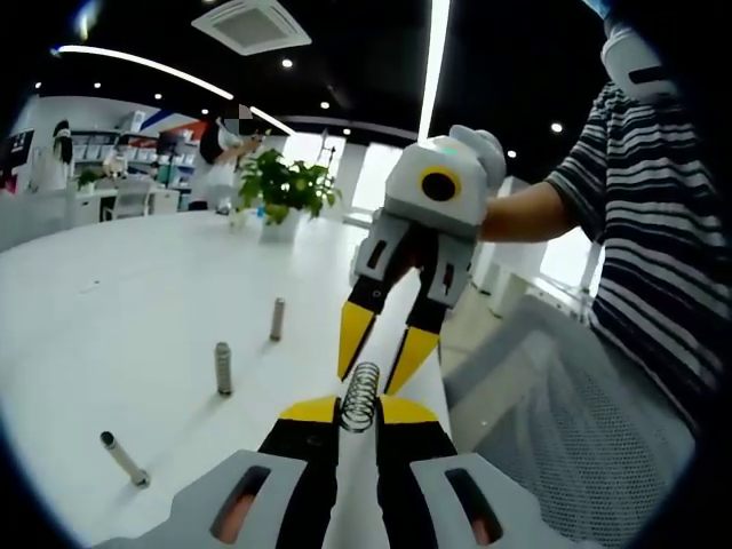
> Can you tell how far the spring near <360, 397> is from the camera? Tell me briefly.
Along the camera's viewing axis, the spring near <360, 397> is 0.11 metres out.
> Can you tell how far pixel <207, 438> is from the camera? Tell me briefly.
Along the camera's viewing axis, pixel <207, 438> is 0.14 metres out.
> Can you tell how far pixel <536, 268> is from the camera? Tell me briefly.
Along the camera's viewing axis, pixel <536, 268> is 3.88 metres out.
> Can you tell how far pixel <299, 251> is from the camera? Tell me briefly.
Along the camera's viewing axis, pixel <299, 251> is 0.78 metres out.
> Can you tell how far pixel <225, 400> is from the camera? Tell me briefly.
Along the camera's viewing axis, pixel <225, 400> is 0.18 metres out.
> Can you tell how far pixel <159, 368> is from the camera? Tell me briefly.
Along the camera's viewing axis, pixel <159, 368> is 0.18 metres out.
